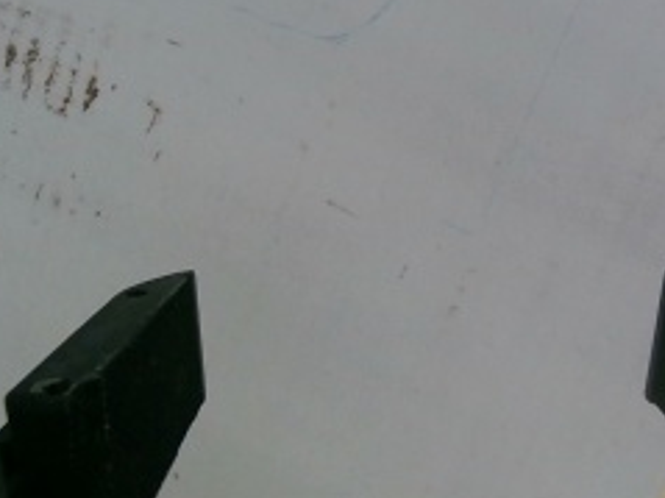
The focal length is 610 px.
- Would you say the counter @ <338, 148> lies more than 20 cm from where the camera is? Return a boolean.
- True
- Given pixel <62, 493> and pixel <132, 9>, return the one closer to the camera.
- Pixel <62, 493>
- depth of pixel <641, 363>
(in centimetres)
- About 25 cm
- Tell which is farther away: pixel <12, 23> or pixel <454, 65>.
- Pixel <12, 23>
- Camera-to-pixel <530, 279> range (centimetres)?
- About 26 cm
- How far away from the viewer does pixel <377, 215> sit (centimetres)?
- About 27 cm
